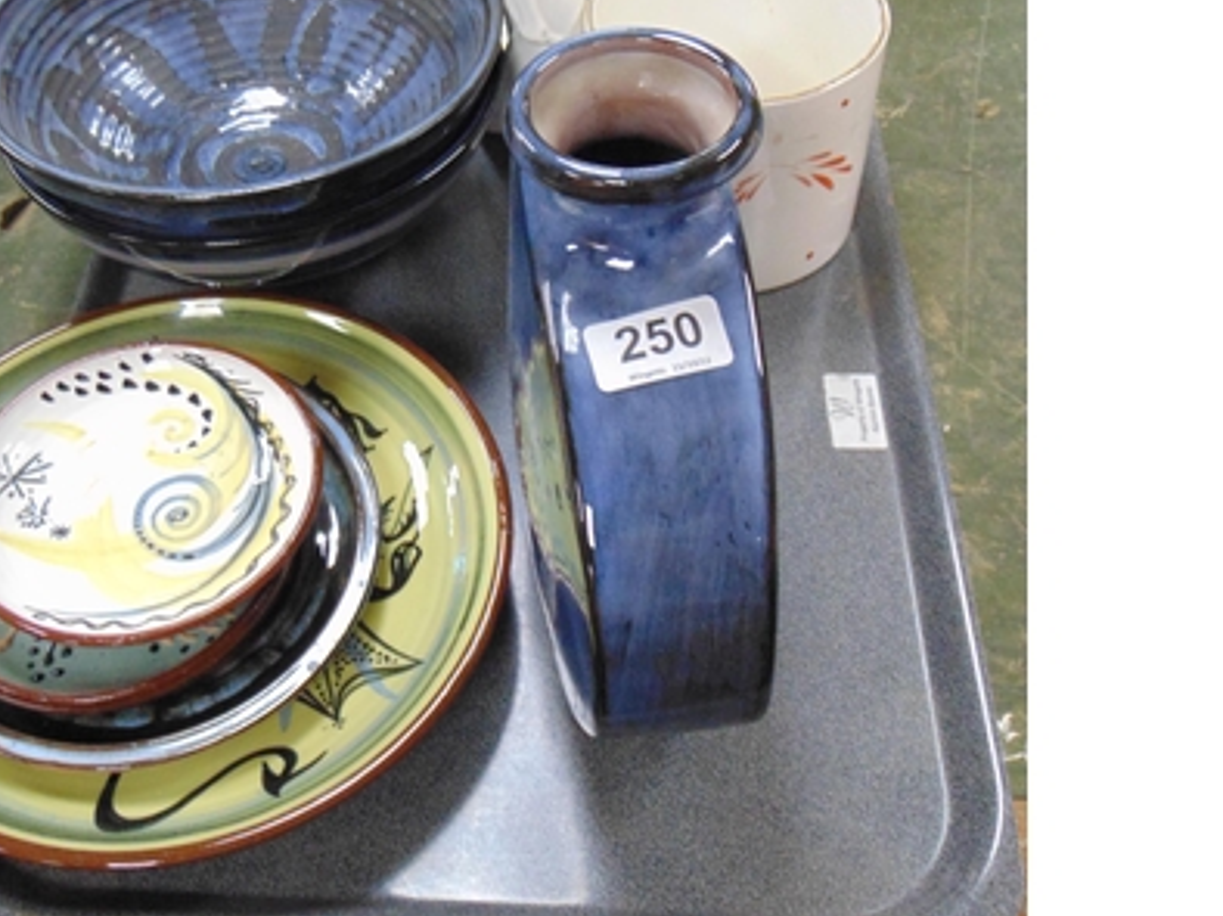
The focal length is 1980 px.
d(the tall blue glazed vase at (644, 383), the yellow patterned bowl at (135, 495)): 19 centimetres.
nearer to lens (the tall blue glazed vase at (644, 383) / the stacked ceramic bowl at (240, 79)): The tall blue glazed vase.
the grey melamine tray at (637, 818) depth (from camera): 65 centimetres.
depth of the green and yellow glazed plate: 65 centimetres.
